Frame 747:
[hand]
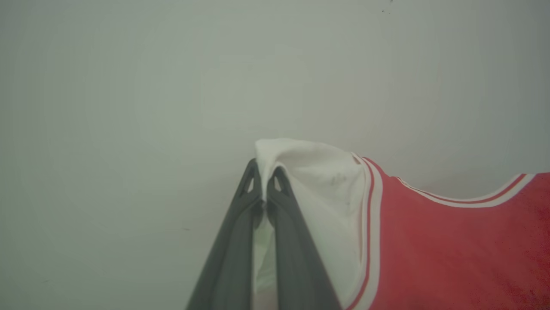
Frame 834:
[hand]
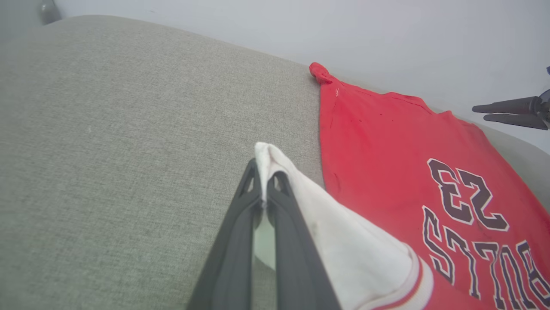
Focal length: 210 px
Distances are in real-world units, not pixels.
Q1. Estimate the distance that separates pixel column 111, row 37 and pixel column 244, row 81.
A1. The distance is about 0.197 meters.

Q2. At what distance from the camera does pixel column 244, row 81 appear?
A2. Somewhere near 0.279 meters.

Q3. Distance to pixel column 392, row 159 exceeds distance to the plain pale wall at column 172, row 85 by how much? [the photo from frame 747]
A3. It's 0.051 meters farther away.

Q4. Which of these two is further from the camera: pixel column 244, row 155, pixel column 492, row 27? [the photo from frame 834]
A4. Pixel column 492, row 27, I'd say.

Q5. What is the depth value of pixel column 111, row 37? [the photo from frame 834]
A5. That's 0.283 meters.

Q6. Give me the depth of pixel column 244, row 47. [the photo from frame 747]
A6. Looks like 0.263 meters.

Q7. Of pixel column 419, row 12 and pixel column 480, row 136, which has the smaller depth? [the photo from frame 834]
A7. The nearer one is pixel column 480, row 136.

